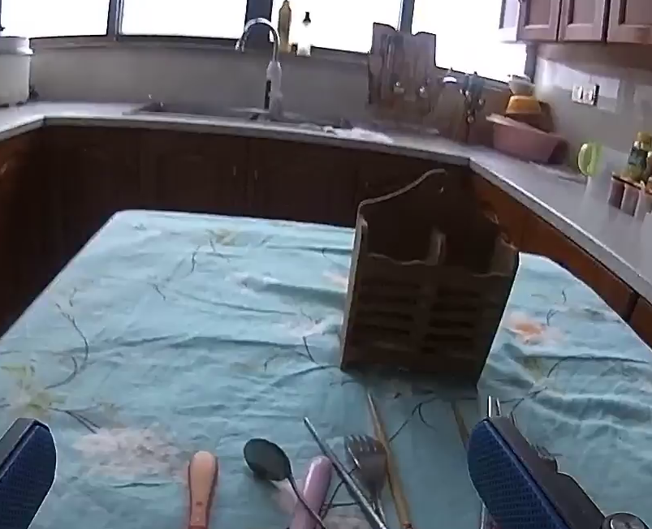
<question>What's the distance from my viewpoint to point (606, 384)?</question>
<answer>Along the camera's viewing axis, point (606, 384) is 497 millimetres out.</answer>
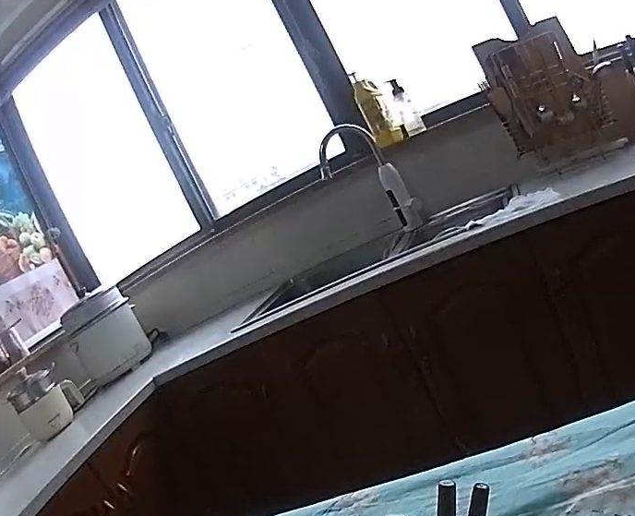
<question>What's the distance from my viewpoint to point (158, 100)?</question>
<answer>Along the camera's viewing axis, point (158, 100) is 2142 millimetres out.</answer>
